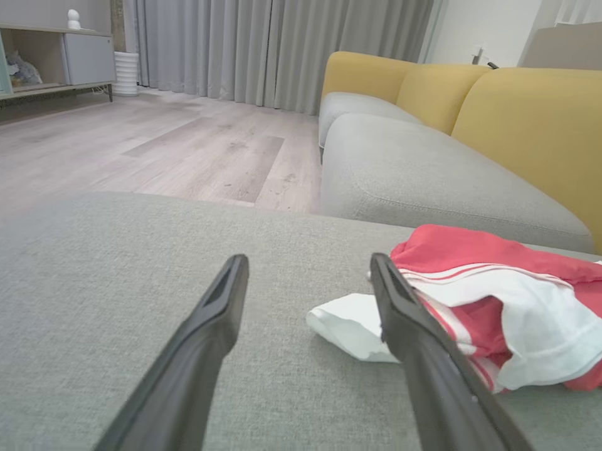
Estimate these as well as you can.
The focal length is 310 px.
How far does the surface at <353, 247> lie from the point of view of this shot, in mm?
about 325 mm

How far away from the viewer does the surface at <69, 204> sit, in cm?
about 36.6 cm

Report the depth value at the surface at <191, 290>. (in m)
about 0.237 m

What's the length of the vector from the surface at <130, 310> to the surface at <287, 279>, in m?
about 0.118 m

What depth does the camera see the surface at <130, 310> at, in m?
about 0.212 m

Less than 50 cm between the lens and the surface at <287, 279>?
yes

